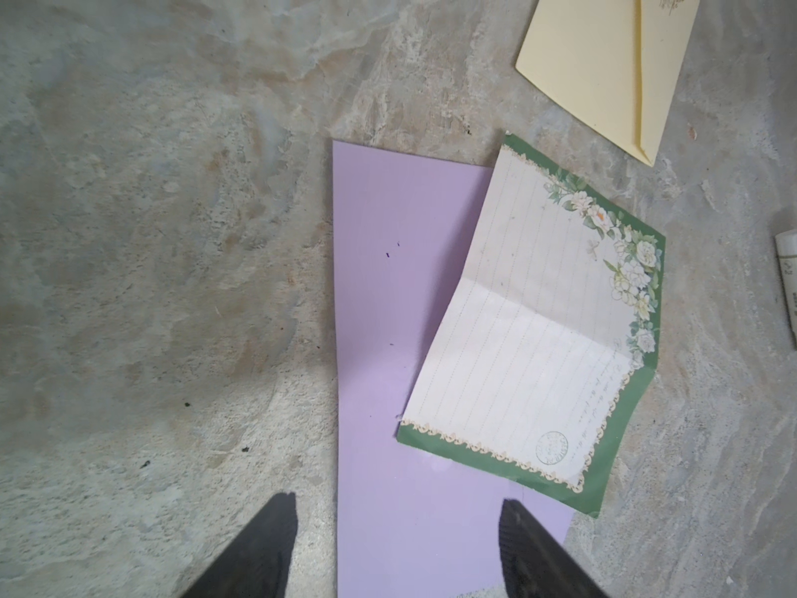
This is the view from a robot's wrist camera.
What advance is still needed to bring the fingertips level with the lilac envelope at (x=419, y=507), in cm? Answer in JSON. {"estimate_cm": 5.2}
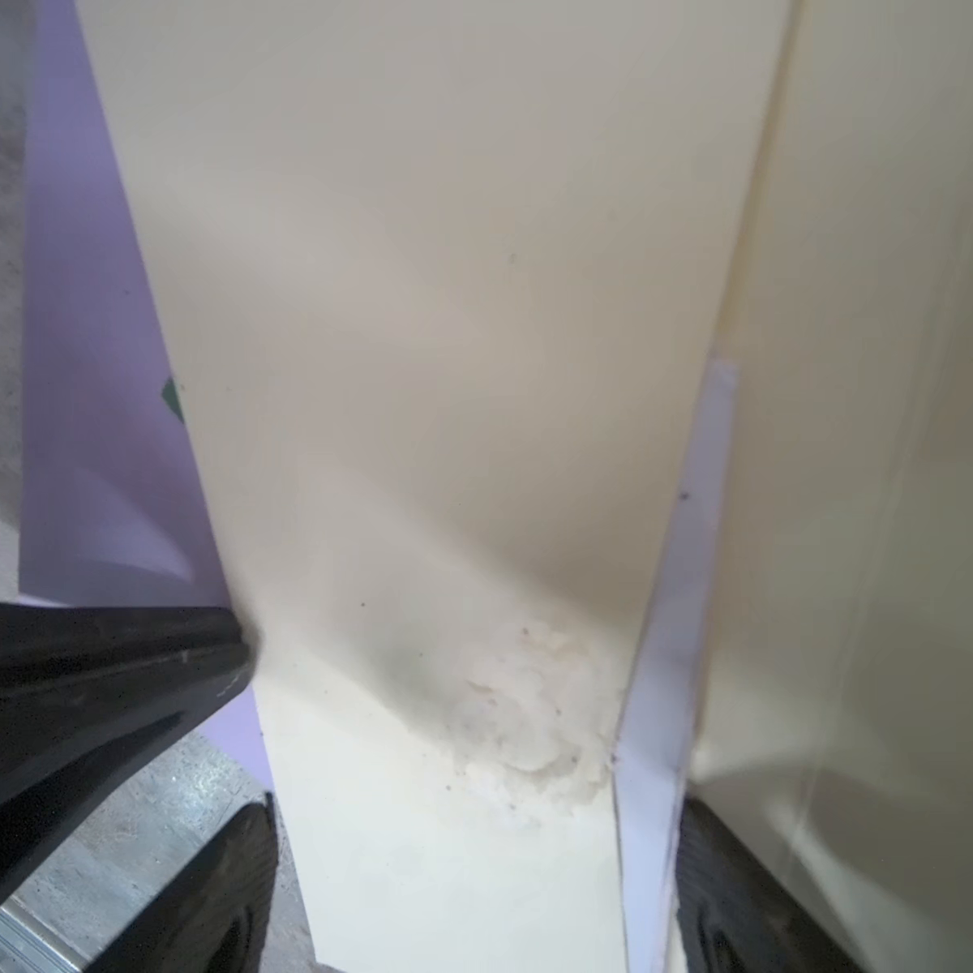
What advance is still needed to bring the fingertips level with the purple sheet at (x=113, y=518), in cm? Answer in JSON. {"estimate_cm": 5.1}
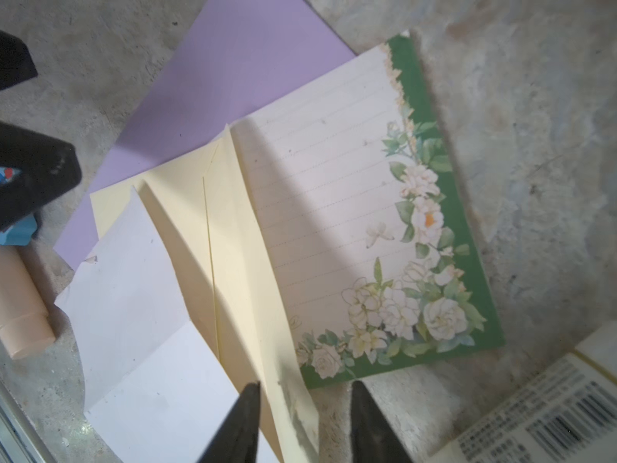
What advance is still needed to bring the fingertips level with the cream paper envelope at (x=193, y=193), in cm? Answer in JSON. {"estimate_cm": 8.7}
